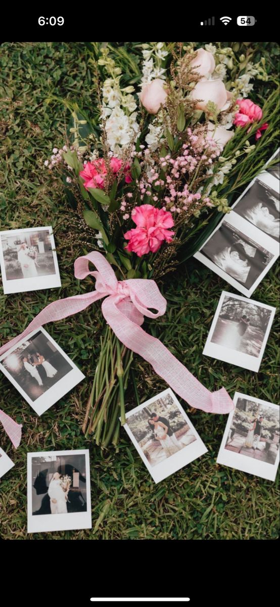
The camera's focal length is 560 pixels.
* **real length of the ribbon tail at (165, 362) (cm):** 22.4
* **width of the photo of bride walking at (58, 490) (cm):** 8.6
* **the hot pink carnation at (100, 172) maximum length (cm):** 6.1
* **length (the bouquet stem bundle) (cm):** 16.0
* **the polaroid photo at (164, 435) width across (cm):** 8.3
* **the polaroid photo at (164, 435) vs the hot pink carnation at (100, 172) nearer camera:** hot pink carnation
